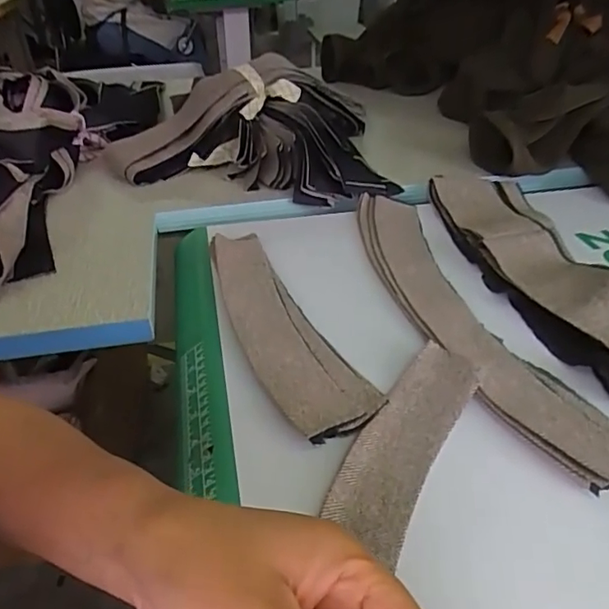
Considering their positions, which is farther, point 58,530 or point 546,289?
point 546,289

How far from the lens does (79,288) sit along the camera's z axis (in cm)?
51.0

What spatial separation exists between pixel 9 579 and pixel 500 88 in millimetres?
1167

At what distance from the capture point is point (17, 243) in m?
0.55

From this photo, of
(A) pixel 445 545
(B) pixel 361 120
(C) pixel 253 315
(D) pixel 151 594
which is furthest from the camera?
(B) pixel 361 120

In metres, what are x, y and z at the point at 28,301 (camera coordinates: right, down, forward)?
(-0.261, -0.003, 0.500)

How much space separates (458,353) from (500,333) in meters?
0.07

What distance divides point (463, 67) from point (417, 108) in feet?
0.30

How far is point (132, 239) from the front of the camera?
58.6cm

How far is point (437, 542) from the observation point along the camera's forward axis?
31.5 centimetres

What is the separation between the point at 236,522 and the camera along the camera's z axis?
0.720 feet

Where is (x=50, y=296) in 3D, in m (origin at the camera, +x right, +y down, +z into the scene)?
(-0.241, -0.008, 0.504)

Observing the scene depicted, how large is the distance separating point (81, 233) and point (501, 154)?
504 millimetres

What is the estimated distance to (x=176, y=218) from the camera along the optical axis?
622mm

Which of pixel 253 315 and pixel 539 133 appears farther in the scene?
pixel 539 133

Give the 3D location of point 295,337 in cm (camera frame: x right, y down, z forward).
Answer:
(-0.8, 2.7, 44.8)

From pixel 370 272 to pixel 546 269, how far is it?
0.15 meters

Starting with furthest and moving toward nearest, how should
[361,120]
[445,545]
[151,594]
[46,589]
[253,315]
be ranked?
[46,589] > [361,120] > [253,315] > [445,545] > [151,594]

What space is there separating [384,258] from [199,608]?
15.82 inches

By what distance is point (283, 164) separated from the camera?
0.65m

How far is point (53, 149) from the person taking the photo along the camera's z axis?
694 mm

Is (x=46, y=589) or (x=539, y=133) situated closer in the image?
(x=539, y=133)

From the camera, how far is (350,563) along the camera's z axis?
20.4 centimetres
